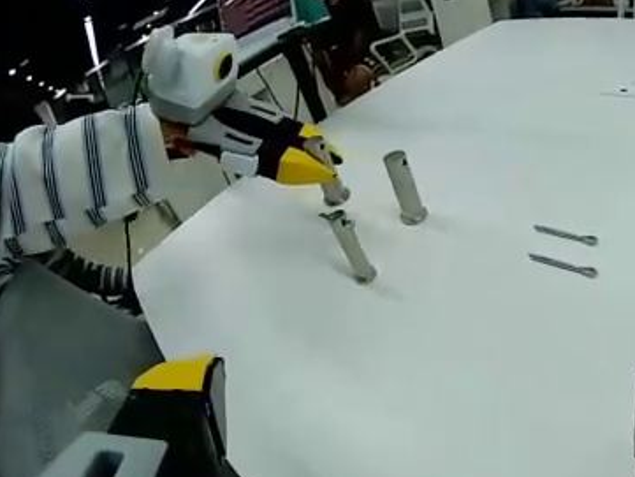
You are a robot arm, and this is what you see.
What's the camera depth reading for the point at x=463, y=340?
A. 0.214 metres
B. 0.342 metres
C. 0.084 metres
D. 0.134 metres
A. 0.214 metres
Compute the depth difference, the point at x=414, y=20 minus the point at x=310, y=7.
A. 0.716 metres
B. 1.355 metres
B. 1.355 metres
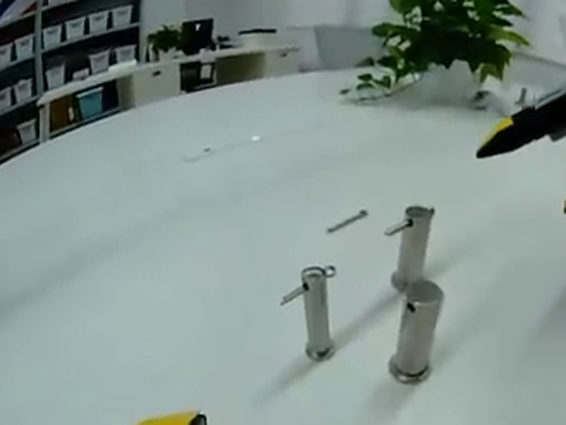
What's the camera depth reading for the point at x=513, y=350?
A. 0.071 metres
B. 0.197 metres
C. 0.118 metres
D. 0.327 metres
B. 0.197 metres
